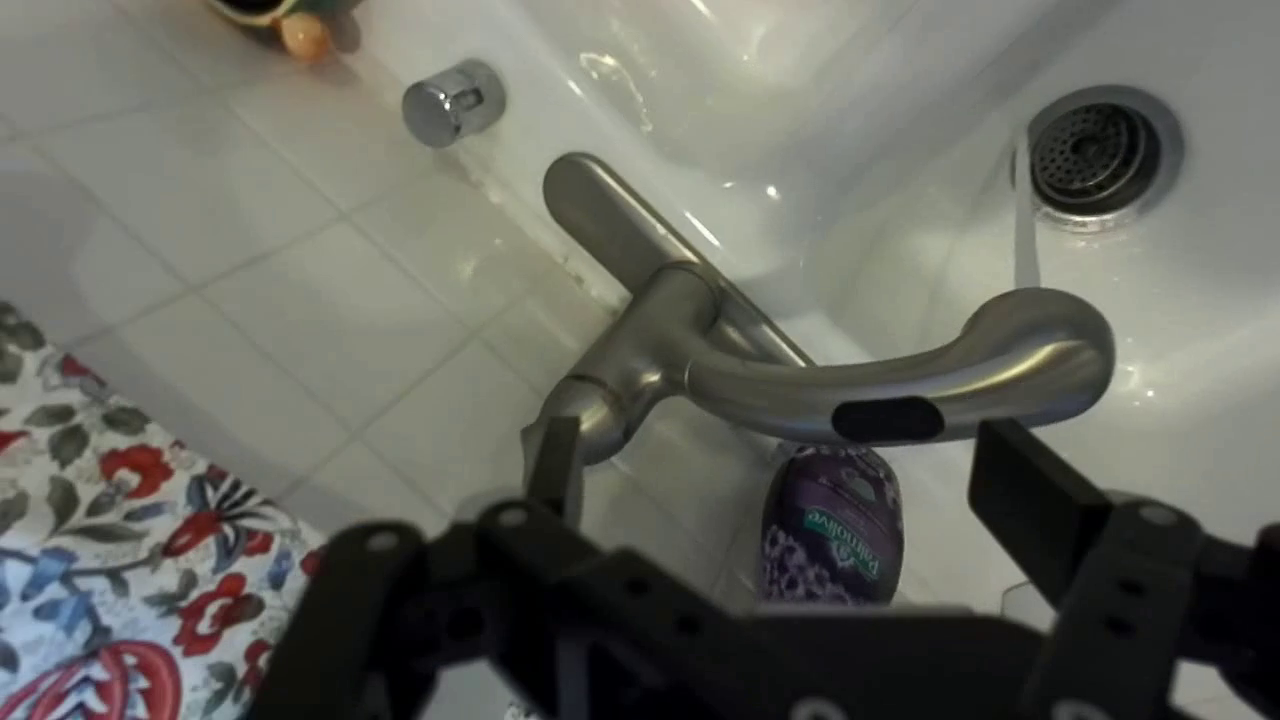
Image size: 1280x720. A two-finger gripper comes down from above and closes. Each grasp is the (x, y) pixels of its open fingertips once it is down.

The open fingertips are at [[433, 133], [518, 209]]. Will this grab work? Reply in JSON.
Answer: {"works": false, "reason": "finger_hits_object"}

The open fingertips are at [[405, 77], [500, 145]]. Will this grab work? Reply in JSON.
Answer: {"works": true}

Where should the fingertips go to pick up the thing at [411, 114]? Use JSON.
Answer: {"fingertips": [[443, 54], [472, 155]]}

